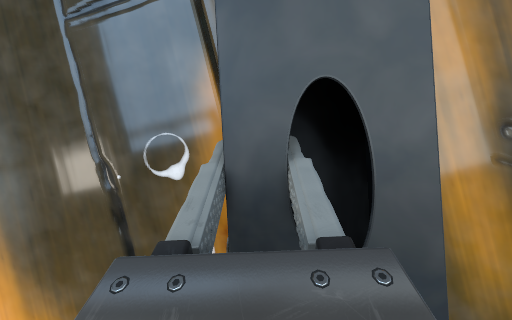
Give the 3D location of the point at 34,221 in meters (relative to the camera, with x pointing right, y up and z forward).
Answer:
(-0.374, -0.104, 0.357)

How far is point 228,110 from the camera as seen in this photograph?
127mm

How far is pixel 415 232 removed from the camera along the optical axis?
122 mm

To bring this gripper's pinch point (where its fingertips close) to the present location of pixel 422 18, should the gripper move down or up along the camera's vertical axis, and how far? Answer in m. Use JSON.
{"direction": "up", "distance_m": 0.072}

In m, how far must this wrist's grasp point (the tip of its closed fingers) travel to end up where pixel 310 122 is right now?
0.069

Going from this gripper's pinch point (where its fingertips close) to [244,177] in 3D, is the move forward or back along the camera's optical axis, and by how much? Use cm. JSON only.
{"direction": "back", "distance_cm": 4.1}

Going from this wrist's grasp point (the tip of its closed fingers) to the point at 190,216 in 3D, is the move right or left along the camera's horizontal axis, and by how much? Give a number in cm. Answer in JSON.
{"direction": "left", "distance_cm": 2.9}

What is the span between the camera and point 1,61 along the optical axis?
36.1 centimetres

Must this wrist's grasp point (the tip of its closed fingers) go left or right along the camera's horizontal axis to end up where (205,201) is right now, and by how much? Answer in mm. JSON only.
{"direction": "left", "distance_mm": 25}

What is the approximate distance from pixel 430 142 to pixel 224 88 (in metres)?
0.124

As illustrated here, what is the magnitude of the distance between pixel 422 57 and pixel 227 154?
0.126 metres

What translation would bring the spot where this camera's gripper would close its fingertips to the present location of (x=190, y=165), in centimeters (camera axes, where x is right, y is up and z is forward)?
(-10.7, -1.9, 17.5)

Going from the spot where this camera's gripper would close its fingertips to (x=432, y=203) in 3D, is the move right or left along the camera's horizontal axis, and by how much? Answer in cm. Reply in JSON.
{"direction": "right", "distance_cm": 10.1}

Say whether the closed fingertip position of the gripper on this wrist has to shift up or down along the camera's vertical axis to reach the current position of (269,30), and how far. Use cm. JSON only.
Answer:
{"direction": "up", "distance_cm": 6.8}

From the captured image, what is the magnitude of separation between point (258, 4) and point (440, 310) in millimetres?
208

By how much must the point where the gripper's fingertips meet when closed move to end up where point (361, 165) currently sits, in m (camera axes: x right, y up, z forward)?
(0.100, -0.015, 0.034)

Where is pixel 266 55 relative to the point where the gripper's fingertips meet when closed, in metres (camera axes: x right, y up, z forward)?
(0.005, 0.053, -0.042)

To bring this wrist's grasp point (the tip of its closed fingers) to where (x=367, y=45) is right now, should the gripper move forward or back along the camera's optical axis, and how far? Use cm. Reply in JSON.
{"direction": "back", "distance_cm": 4.4}

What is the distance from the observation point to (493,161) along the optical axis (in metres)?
0.319

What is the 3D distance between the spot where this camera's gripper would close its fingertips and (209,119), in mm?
198
